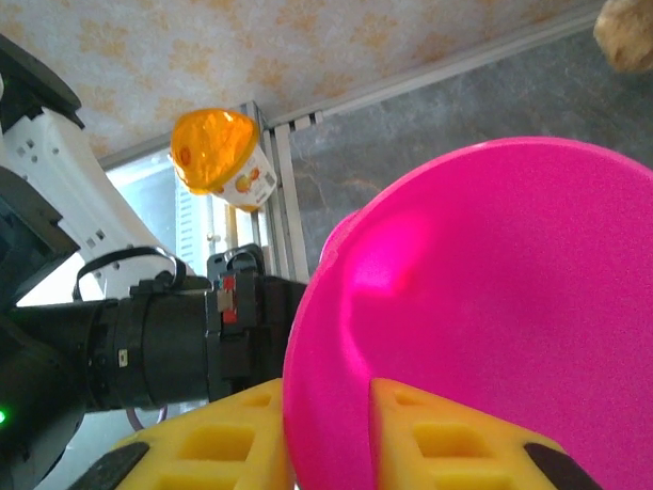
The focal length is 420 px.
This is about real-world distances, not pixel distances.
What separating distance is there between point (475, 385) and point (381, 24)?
482 millimetres

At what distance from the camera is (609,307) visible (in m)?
0.11

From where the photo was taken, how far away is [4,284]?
0.590 feet

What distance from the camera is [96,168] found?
360 mm

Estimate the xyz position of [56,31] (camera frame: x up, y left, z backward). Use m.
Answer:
(0.226, 0.287, -0.442)

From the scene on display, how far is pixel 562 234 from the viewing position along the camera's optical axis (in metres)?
0.11

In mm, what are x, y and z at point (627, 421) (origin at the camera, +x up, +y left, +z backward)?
(-45, -78, -105)

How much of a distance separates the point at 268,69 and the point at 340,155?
152 mm

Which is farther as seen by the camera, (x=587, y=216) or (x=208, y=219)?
(x=208, y=219)

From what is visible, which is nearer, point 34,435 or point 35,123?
point 34,435

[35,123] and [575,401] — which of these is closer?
[575,401]

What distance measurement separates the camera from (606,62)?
429 mm

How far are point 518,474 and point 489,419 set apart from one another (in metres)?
0.01

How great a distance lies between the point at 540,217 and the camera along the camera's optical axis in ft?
0.35

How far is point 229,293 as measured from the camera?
7.31 inches

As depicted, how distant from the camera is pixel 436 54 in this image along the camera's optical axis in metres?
0.55

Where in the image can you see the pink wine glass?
[502, 330]

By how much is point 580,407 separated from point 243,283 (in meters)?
0.13
